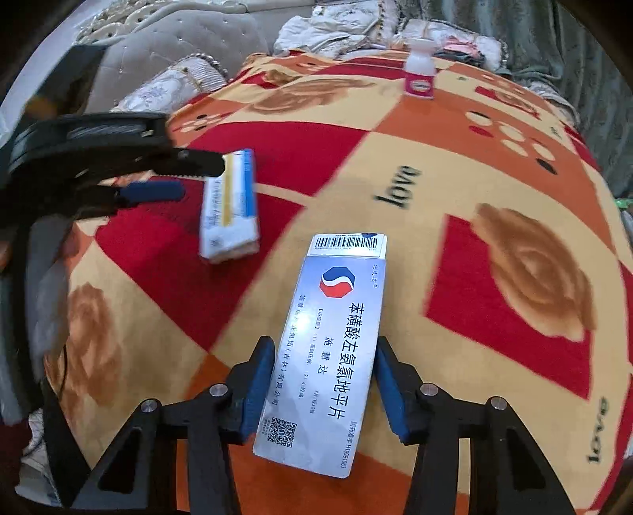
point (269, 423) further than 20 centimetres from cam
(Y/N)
N

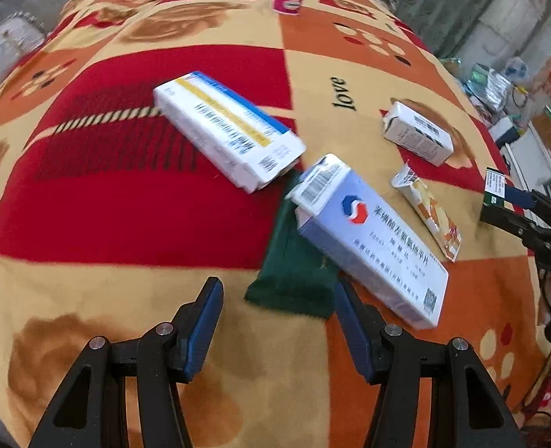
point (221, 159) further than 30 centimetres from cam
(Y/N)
N

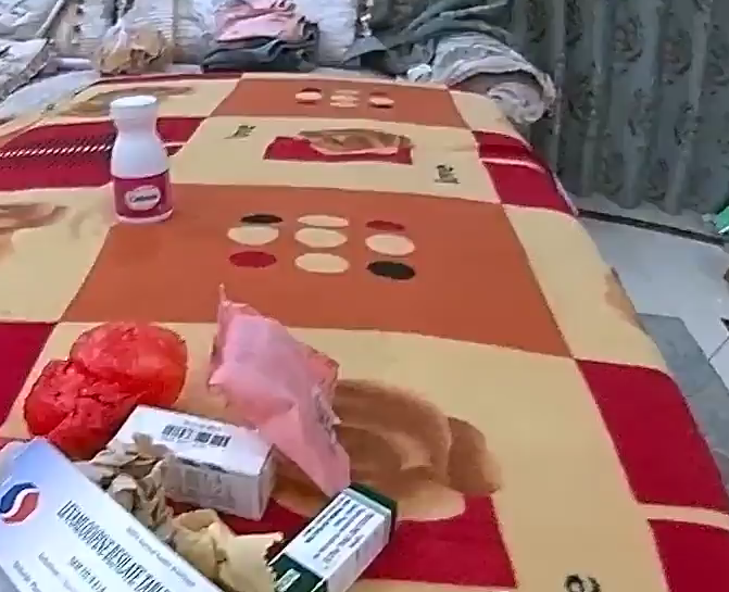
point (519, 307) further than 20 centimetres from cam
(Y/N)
Y

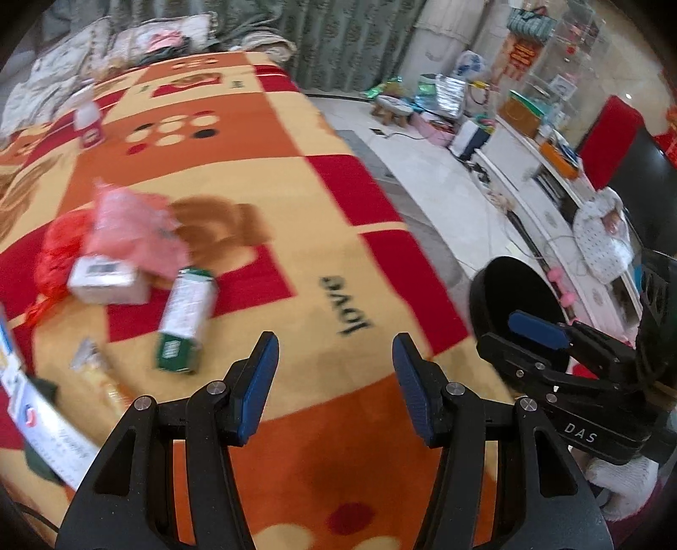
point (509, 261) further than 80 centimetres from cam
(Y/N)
N

